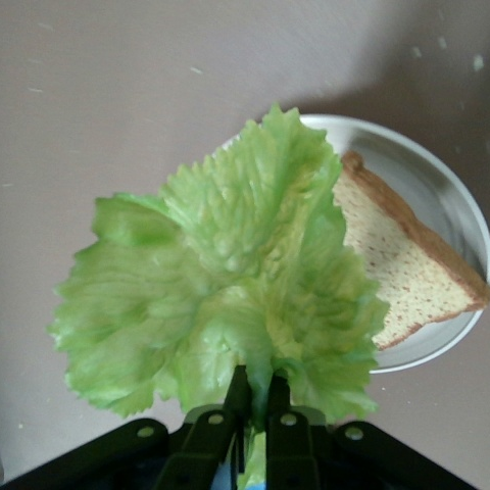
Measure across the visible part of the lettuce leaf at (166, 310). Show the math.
Actual size ≈ 11.4 cm
Edges: (56, 346), (351, 250)
Size in pixels = sqrt((351 - 56)^2 + (346 - 250)^2) = 310 px
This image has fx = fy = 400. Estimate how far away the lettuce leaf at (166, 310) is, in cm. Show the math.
Distance = focal length * actual size / size in pixels = 400 * 11.4 / 310 = 14.7 cm
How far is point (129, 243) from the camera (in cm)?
14.6
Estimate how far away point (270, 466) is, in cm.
9.0
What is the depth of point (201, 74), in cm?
23.8
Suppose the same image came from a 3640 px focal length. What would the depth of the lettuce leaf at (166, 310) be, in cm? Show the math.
Distance = focal length * actual size / size in pixels = 3640 * 11.4 / 310 = 133.9 cm
